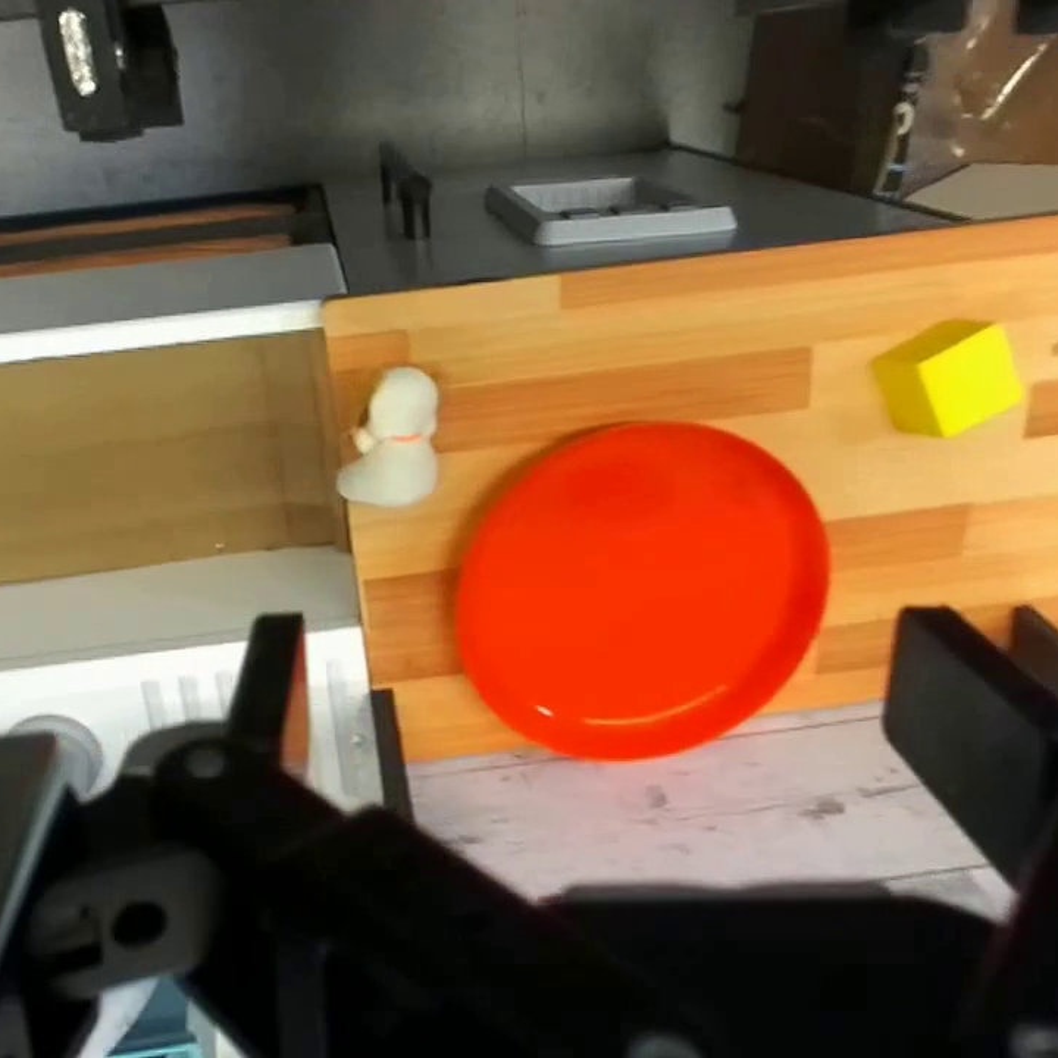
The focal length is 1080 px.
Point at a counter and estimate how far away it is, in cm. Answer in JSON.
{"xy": [656, 318], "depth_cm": 48.1}
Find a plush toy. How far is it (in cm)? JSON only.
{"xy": [397, 441], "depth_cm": 44.8}
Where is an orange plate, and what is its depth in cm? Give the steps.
Pixel: (639, 587)
Edge pixels: (454, 591), (828, 591)
Span in pixels = 828 - 454 = 374 px
Real span ≈ 17.6 cm
Distance from the camera = focal length × real span / span in pixels = 1080 × 17.6 / 374 = 50.8 cm
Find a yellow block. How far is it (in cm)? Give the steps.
Pixel: (949, 376)
Edge pixels: (924, 330), (973, 427)
Span in pixels = √((973 - 924)² + (427 - 330)²) = 109 px
Real span ≈ 4.8 cm
Distance from the camera = focal length × real span / span in pixels = 1080 × 4.8 / 109 = 47.6 cm
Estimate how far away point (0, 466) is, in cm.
58.1
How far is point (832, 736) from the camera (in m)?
0.58
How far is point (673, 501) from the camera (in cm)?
50.9
